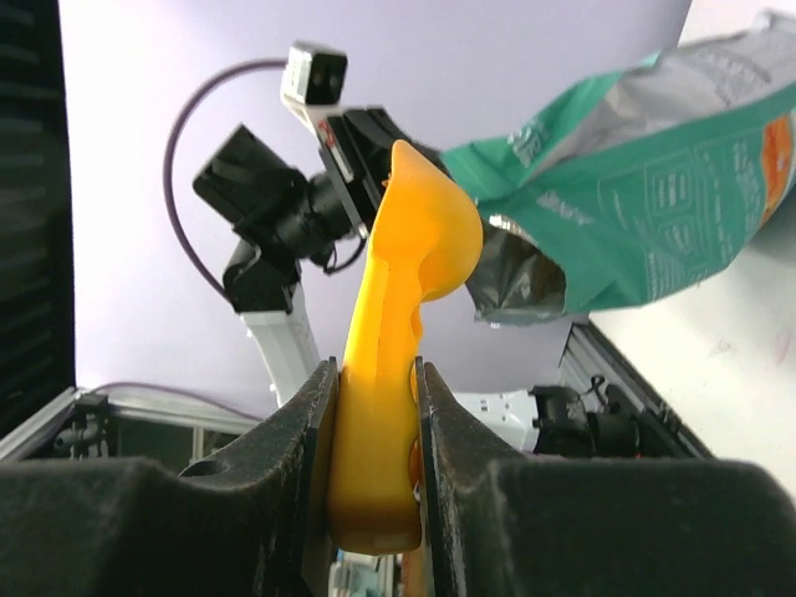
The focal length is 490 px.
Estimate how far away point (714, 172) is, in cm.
35.3
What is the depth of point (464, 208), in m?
0.21
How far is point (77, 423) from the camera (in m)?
0.86
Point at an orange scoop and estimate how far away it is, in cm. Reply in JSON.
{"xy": [424, 249], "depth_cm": 19.4}
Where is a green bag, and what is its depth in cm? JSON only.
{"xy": [637, 185], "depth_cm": 34.8}
